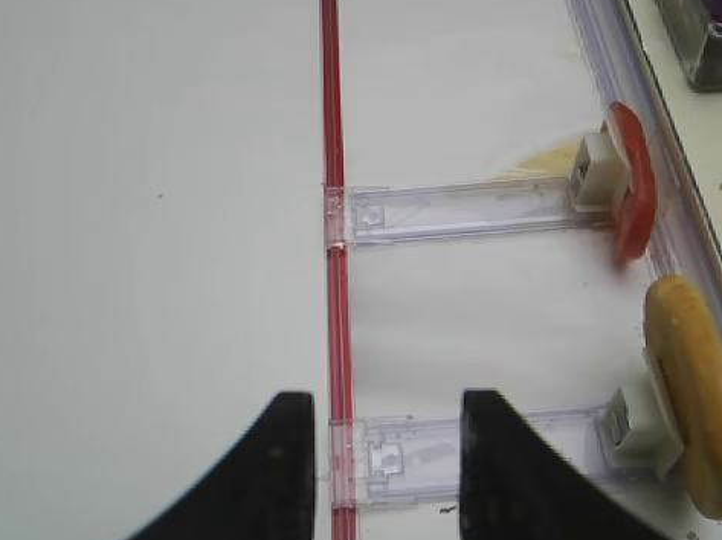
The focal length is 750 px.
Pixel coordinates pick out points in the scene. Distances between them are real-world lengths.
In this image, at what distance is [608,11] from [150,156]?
30.3 centimetres

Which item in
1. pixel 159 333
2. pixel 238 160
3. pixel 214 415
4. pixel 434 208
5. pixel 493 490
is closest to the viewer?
pixel 493 490

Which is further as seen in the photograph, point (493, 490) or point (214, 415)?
point (214, 415)

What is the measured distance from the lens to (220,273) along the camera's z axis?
394 mm

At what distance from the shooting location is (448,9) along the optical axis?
0.497m

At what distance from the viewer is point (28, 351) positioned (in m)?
0.378

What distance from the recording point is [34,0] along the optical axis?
0.534 metres

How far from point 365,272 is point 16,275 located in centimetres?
18.5

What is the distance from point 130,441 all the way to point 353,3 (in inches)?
12.61

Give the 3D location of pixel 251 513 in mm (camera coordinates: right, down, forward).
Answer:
(-12, 26, 81)

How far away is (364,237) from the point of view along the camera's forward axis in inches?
15.75

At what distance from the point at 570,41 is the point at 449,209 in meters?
0.153

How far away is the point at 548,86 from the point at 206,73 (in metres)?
0.214

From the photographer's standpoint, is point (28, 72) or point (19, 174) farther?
point (28, 72)

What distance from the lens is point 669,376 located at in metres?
0.276

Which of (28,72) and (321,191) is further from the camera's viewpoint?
(28,72)

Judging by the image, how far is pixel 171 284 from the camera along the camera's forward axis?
39.3 cm

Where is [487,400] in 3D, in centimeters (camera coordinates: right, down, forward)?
(1.9, 1.9, 10.9)

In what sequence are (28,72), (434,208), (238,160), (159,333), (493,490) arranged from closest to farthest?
(493,490)
(159,333)
(434,208)
(238,160)
(28,72)

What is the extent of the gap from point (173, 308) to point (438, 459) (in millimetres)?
155

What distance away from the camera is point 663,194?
1.299 ft

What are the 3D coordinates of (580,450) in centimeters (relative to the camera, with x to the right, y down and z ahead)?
(9.7, 8.0, 32.8)

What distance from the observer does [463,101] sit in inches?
17.69
